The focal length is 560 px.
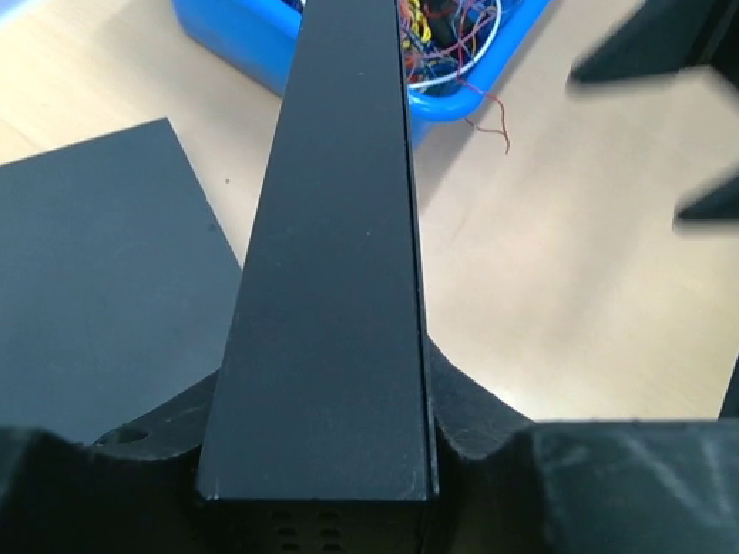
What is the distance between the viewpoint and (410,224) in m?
0.096

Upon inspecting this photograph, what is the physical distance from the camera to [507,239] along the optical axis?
0.503m

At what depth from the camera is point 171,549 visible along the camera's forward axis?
61 millimetres

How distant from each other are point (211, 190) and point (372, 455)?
42.2cm

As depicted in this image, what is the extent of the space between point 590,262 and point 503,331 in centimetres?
11.8

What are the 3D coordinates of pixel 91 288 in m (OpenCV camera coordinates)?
(-0.183, 0.007, 0.366)

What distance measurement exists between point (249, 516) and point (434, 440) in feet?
0.080

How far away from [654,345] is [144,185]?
17.57 inches

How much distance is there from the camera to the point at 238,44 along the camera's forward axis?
18.08 inches

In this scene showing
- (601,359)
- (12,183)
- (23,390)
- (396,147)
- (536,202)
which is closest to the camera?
(396,147)

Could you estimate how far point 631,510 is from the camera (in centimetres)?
3.1

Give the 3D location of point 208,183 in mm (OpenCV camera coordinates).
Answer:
(-133, -78, 459)

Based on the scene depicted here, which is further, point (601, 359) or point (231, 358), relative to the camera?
point (601, 359)

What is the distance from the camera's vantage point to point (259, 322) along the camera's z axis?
3.21 inches

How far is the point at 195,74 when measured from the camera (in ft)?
1.623

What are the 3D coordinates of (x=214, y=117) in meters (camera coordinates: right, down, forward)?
(-0.136, -0.139, 0.483)

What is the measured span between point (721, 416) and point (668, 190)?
227 mm

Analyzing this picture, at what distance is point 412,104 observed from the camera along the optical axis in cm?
37.5

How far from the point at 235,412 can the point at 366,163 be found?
55mm

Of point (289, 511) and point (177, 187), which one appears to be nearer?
point (289, 511)

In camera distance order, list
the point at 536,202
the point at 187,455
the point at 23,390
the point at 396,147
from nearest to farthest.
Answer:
the point at 187,455, the point at 396,147, the point at 23,390, the point at 536,202

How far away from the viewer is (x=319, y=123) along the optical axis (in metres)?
0.115

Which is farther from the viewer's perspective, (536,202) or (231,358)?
(536,202)
